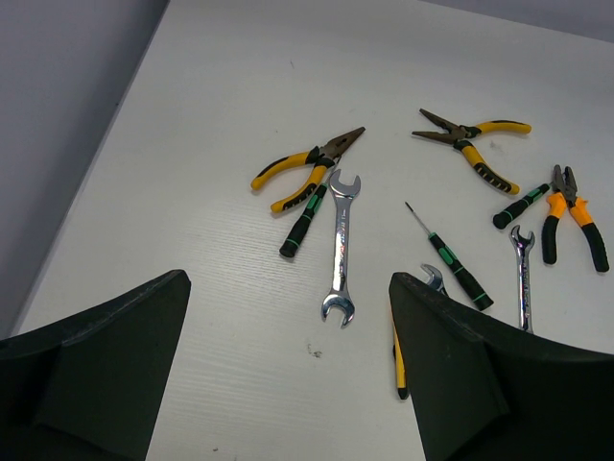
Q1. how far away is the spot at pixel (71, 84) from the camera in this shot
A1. about 41.1 centimeters

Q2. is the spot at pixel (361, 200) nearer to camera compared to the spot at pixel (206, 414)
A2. no

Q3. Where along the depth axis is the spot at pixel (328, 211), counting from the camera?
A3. about 42.8 centimeters

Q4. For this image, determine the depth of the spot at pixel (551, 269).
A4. about 42.7 centimeters

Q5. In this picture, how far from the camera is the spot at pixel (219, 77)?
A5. about 48.6 centimeters

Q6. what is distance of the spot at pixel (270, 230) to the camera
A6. about 41.3 centimeters

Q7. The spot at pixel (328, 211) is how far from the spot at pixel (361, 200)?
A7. about 4.2 centimeters

